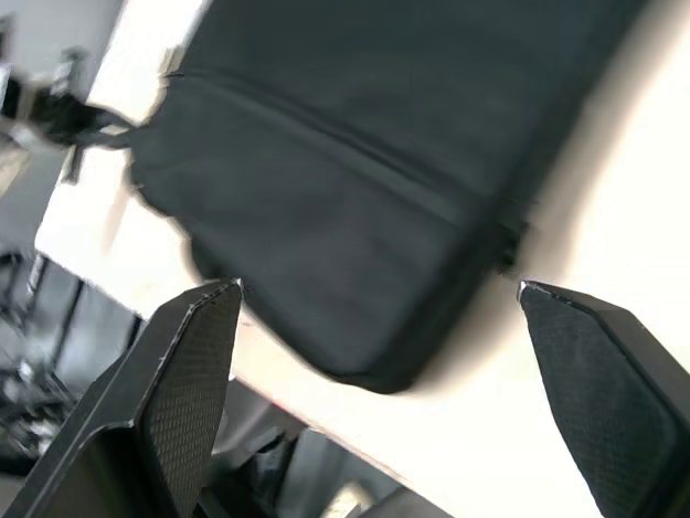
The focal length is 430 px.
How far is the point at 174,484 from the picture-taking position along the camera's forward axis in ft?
0.21

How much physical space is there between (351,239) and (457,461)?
5.18 inches

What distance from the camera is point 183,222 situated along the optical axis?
0.943 feet

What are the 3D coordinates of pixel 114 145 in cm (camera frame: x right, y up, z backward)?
(-21.1, 10.4, -39.0)

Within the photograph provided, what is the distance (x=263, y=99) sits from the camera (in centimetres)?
26.6

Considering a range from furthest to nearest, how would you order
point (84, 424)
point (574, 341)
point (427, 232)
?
point (427, 232) > point (574, 341) > point (84, 424)

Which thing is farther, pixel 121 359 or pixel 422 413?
pixel 422 413

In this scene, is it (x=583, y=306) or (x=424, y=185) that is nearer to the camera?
(x=583, y=306)

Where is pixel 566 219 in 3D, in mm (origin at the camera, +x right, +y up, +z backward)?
(114, 20, -220)

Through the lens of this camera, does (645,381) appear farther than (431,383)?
No

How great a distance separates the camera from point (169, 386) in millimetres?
63

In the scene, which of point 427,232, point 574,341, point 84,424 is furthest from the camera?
point 427,232

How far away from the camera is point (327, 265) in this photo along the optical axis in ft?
0.76

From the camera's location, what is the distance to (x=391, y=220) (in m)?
0.22

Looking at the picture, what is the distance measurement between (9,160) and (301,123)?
12.37 inches

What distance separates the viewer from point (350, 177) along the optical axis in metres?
0.23

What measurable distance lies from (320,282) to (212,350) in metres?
0.15

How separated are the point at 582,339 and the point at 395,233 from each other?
0.14 m

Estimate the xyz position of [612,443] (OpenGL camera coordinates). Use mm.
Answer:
(44, -30, -71)

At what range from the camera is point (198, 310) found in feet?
0.25

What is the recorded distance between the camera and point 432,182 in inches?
8.27

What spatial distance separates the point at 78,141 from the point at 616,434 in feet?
1.50

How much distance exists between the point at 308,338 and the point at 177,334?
0.17 meters
